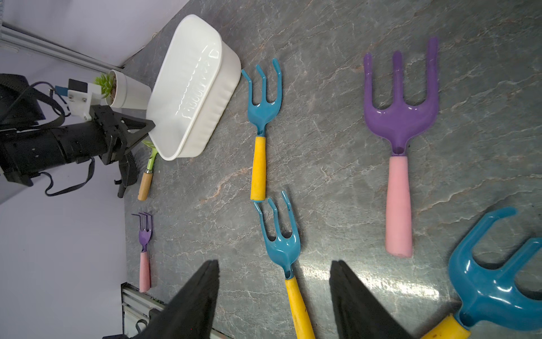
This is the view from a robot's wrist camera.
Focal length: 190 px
Prompt: What's the depth of pixel (326, 143) in this frame? A rough figure will do.
Response: Approx. 270 mm.

Prompt: Say the depth of pixel (476, 16). A rough figure will do.
Response: Approx. 190 mm.

Prompt: Order pixel (421, 106) and pixel (165, 103) by distance to the camera: which is closest?
Response: Pixel (421, 106).

